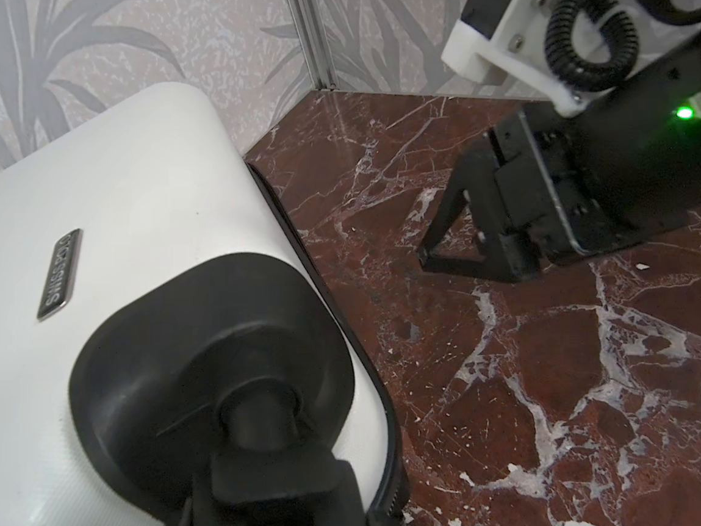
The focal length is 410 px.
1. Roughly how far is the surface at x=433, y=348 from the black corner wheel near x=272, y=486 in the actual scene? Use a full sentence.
From the surface at x=433, y=348 to the black corner wheel near x=272, y=486 it is 11.7 inches.
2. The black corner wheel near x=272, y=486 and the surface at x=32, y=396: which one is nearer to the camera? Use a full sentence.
Weighing the black corner wheel near x=272, y=486 against the surface at x=32, y=396 for camera distance, the nearer is the black corner wheel near x=272, y=486.
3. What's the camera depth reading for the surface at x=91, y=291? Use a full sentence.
The z-distance from the camera to the surface at x=91, y=291 is 5.6 inches.
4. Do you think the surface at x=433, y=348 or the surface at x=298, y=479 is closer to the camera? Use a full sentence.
Looking at the surface at x=433, y=348 and the surface at x=298, y=479, what sits nearer the lens is the surface at x=298, y=479.
